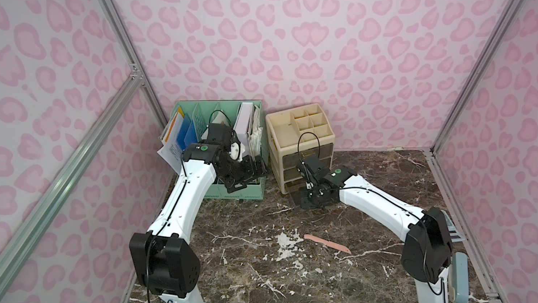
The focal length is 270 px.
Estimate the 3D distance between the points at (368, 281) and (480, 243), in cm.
47.6
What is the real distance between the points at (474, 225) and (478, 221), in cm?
2.6
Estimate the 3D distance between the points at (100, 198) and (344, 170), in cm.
70.9
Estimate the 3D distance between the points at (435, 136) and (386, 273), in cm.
68.9
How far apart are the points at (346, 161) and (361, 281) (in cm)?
52.0
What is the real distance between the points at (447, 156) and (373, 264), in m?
0.64
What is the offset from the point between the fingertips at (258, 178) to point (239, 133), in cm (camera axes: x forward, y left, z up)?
10.0, 7.6, 15.5
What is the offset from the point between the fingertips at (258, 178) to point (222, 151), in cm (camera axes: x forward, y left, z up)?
-22.9, 5.2, 6.6
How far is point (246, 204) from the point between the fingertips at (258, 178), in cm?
24.6
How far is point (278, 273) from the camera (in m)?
0.88
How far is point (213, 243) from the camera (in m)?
0.95
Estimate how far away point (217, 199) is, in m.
1.07
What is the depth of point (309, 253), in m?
0.93
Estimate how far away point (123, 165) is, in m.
0.91
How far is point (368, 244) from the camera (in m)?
0.95
